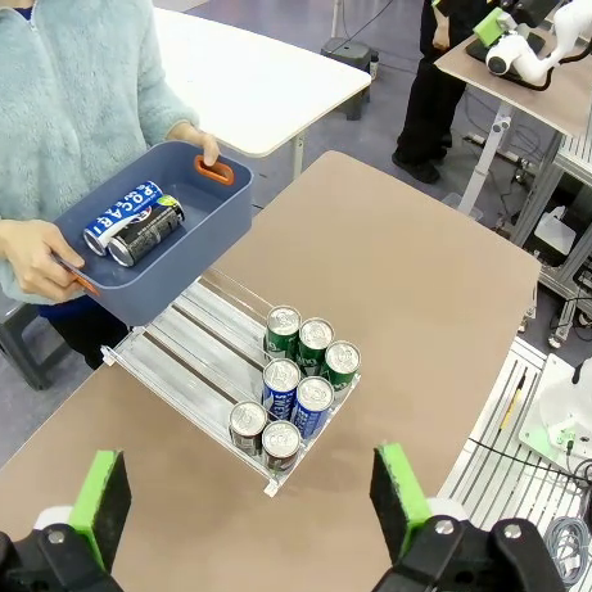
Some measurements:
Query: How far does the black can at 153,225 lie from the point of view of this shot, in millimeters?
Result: 652 mm.
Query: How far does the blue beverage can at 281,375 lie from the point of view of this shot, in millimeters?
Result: 634 mm.
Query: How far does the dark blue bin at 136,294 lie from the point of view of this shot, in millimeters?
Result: 565 mm.
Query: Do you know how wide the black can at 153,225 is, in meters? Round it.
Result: 0.05 m.
